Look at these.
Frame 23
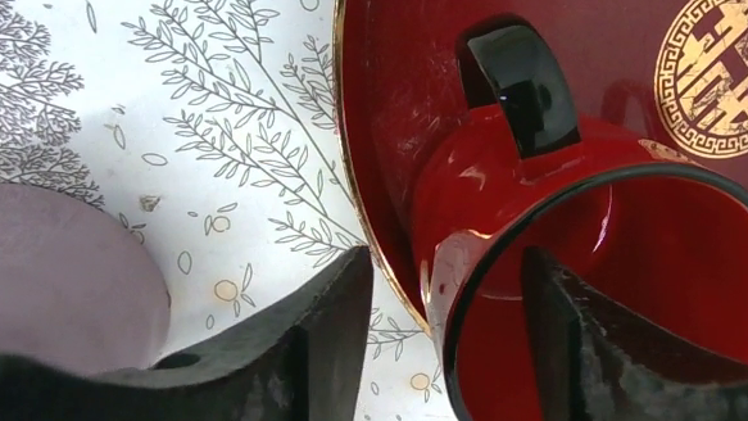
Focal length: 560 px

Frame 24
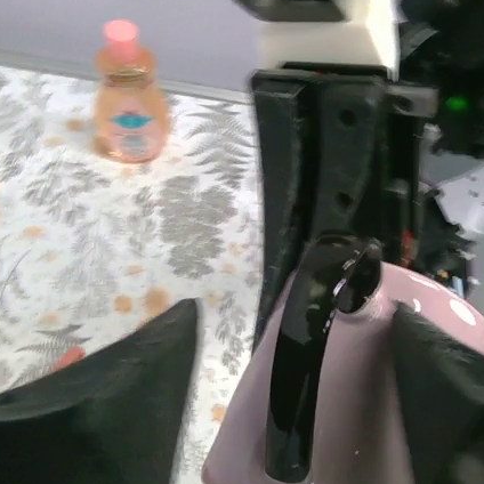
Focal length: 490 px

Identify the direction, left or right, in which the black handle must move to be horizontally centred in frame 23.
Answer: left
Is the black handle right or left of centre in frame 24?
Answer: right
